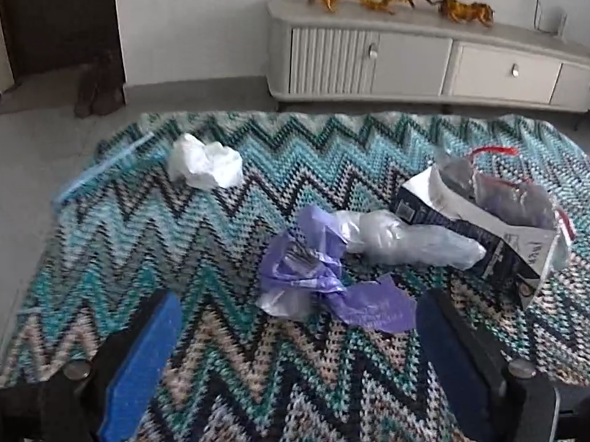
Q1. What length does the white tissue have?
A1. About 2.5 inches.

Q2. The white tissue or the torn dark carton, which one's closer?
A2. It looks like the torn dark carton is nearer.

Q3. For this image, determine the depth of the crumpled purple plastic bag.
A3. It's roughly 8.2 inches from the lens.

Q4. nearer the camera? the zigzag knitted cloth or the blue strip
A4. The zigzag knitted cloth, I think.

